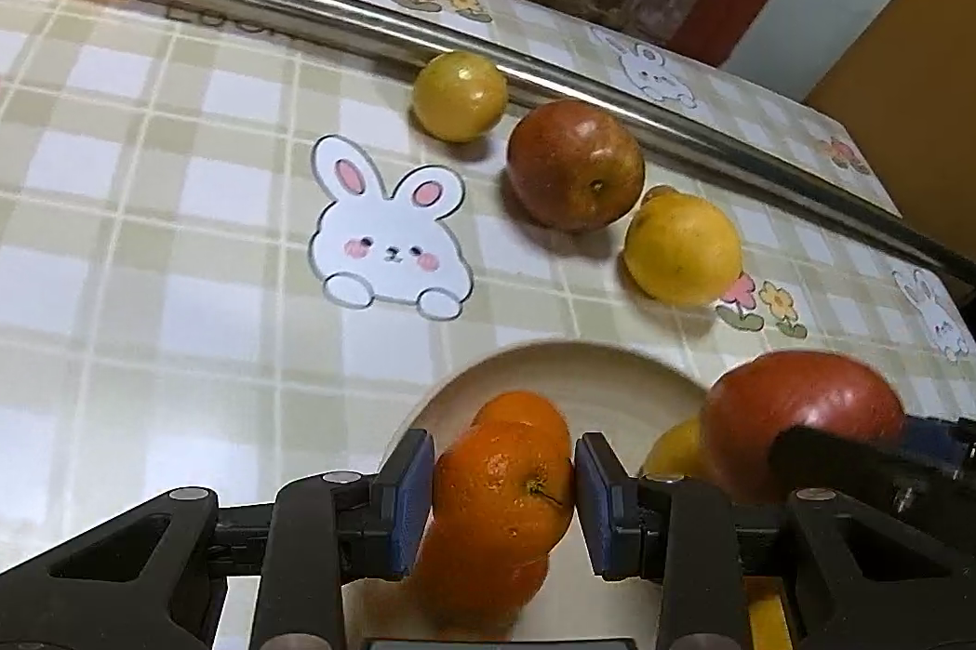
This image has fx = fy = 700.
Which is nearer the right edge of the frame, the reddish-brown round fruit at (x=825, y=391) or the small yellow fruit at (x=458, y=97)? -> the reddish-brown round fruit
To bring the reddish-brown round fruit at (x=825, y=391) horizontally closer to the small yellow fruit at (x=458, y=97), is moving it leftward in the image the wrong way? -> no
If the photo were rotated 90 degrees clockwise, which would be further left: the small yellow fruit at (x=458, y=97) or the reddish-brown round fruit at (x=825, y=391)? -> the reddish-brown round fruit
